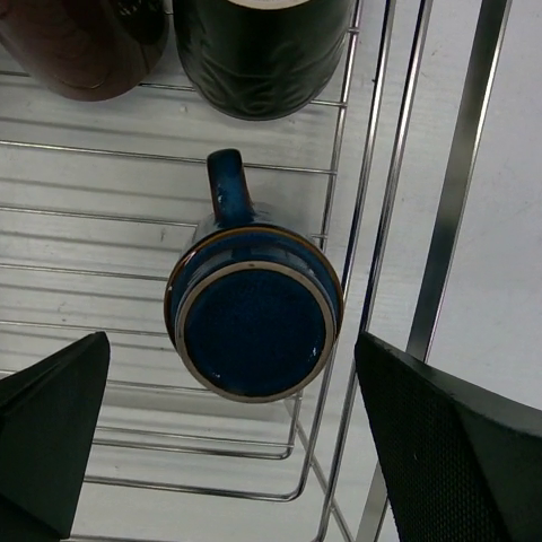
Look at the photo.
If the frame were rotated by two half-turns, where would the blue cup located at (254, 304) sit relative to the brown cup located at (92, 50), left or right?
right
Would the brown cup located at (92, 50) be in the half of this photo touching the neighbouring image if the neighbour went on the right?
no
